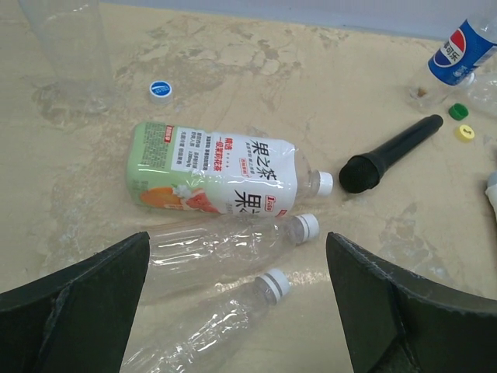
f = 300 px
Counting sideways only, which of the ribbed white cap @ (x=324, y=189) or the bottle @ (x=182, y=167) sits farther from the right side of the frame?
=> the bottle
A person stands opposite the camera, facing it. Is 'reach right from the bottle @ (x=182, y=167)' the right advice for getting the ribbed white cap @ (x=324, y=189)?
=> no
